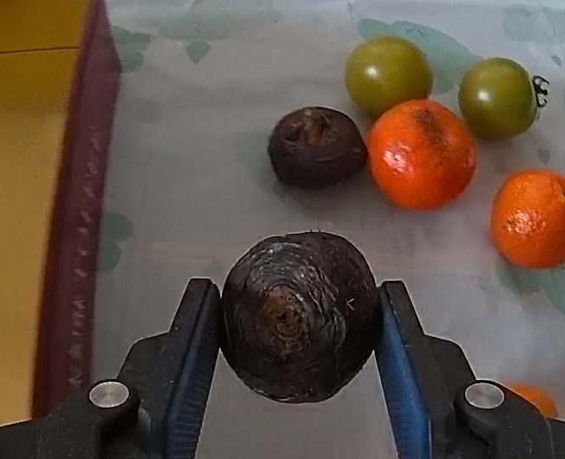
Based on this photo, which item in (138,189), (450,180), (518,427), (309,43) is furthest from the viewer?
(309,43)

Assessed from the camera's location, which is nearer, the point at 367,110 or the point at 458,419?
the point at 458,419

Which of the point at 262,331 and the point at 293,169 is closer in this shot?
the point at 262,331

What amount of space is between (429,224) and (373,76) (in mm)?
63

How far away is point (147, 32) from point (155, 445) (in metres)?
0.21

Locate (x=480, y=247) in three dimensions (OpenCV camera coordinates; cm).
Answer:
(7.9, 0.9, 20.3)

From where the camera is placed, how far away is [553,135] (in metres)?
0.23

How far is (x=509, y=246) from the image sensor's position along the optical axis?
7.35 inches

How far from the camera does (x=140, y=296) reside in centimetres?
18.8

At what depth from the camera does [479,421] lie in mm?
71

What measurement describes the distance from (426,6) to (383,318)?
20.7 centimetres

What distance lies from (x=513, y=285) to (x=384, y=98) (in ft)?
0.30

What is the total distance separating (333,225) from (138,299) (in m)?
0.08

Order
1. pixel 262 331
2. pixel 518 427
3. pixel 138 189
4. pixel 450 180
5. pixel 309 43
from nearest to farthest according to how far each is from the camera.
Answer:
pixel 518 427 < pixel 262 331 < pixel 450 180 < pixel 138 189 < pixel 309 43

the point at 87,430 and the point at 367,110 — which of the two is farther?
the point at 367,110

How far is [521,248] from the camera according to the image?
18.3cm

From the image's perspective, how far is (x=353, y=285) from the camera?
0.367ft

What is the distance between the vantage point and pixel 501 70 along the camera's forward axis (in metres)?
0.20

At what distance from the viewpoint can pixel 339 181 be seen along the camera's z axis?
7.88 inches

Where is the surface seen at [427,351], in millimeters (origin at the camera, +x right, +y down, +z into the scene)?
(26, 22, 90)

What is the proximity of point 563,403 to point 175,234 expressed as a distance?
165 mm

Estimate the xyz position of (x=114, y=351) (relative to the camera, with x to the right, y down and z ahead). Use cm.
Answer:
(-5.9, 4.5, 17.9)

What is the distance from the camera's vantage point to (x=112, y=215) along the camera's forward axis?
7.86 inches
